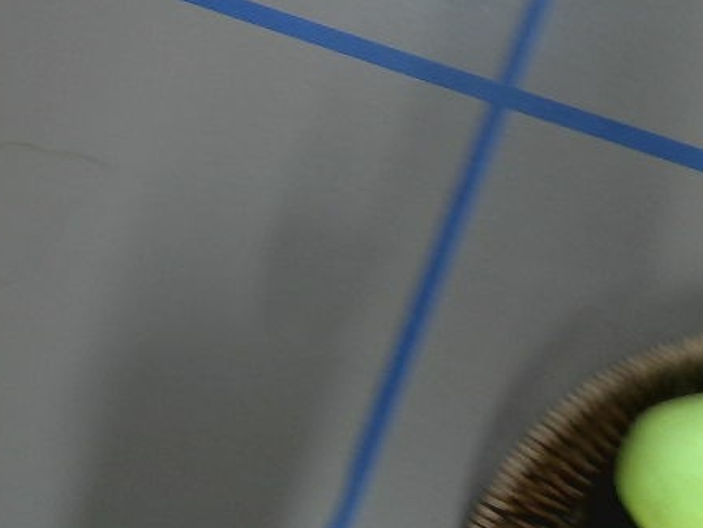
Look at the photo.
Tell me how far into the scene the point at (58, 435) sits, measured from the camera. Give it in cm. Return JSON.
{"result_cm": 33.0}
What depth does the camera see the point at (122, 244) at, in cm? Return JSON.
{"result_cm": 33.4}
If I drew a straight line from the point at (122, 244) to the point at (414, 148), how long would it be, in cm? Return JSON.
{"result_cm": 14.0}
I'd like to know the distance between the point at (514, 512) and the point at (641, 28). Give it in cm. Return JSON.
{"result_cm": 22.2}
